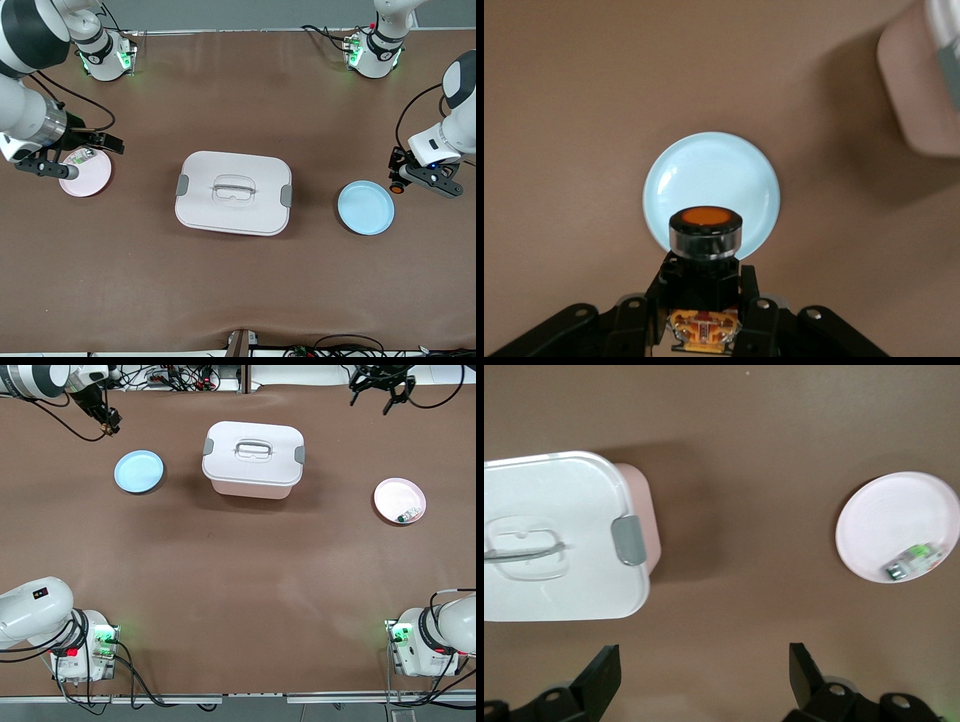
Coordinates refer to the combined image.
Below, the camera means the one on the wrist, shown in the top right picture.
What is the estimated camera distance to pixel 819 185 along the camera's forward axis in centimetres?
41.6

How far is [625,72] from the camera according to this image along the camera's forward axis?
393 millimetres

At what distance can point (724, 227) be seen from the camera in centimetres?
12.5

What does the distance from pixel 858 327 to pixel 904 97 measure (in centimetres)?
33.6

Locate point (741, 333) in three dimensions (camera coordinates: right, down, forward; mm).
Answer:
(5, 48, 92)

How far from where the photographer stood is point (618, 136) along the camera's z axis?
40.0 cm

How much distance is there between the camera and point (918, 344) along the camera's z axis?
440 mm

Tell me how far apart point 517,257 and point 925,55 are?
568mm

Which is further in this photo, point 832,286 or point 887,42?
point 832,286

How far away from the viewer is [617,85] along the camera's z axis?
1.294 ft

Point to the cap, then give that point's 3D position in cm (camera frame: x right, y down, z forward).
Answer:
[705, 229], at (-0.8, 2.0, 12.2)

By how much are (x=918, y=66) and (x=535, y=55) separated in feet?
1.57

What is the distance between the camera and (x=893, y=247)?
42.7 centimetres

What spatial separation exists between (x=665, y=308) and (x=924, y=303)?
46.4cm

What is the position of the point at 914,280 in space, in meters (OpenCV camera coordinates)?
(0.288, 0.150, 0.432)

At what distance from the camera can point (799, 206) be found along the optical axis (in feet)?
1.37

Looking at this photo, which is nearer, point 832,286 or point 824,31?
point 824,31
